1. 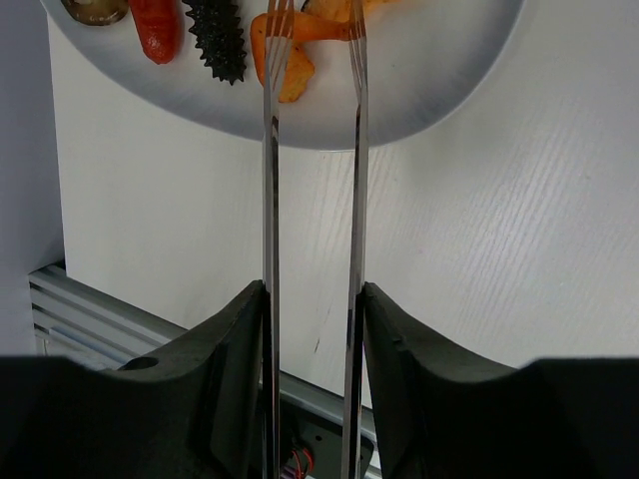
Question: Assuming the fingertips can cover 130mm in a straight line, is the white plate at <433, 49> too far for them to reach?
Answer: yes

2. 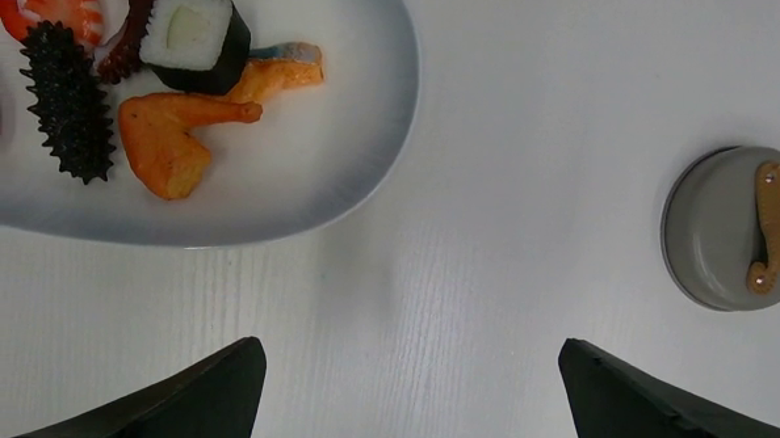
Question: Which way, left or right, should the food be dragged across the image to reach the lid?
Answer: right

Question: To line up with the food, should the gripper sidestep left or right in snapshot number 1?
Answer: left

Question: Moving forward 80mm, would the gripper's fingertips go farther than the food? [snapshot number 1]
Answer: no

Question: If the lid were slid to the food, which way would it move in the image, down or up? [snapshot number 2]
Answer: up

